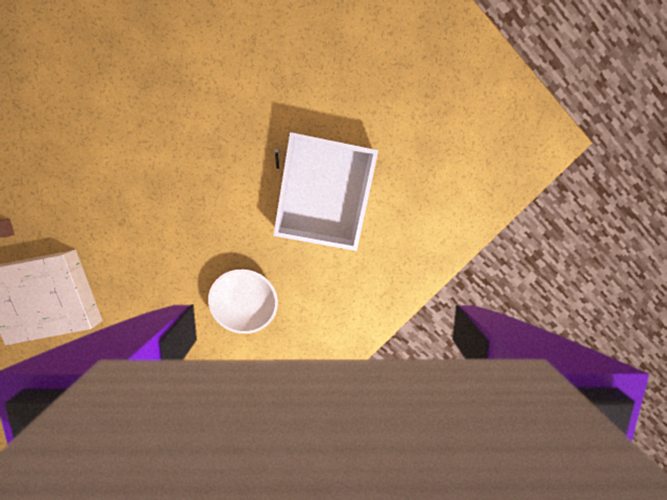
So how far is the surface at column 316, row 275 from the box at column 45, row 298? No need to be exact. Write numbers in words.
three hundred twenty-two millimetres
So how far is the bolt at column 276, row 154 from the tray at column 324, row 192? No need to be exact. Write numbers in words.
seventy millimetres
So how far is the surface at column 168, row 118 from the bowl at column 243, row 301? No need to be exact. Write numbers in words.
two hundred thirty-two millimetres
